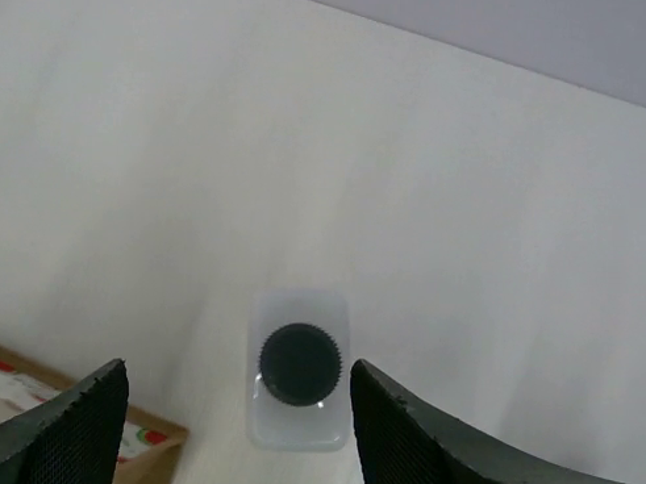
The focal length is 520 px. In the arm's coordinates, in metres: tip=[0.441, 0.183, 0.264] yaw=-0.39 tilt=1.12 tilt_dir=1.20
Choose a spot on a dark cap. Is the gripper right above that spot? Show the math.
Dark cap: pixel (300, 367)
Going straight down, the gripper lands at: (245, 389)
Gap right in the picture ≈ 0.023 m
Gap up in the picture ≈ 0.007 m
Picture right, in the arm's axes = (cos(yaw), sin(yaw)) = (cos(-0.39), sin(-0.39)) = (0.925, -0.380)
Picture up, in the arm's axes = (-sin(yaw), cos(yaw)) = (0.380, 0.925)
Move = gap right × picture right + gap up × picture up = 0.023 × (0.925, -0.380) + 0.007 × (0.380, 0.925) = (0.024, -0.002) m
New position = tip + move = (0.441, 0.183) + (0.024, -0.002) = (0.465, 0.181) m
Distance to move = √(0.024² + (-0.002)²) = 0.024 m
Lined up (within 0.02 m)? 0.024 ≥ 0.02, so no
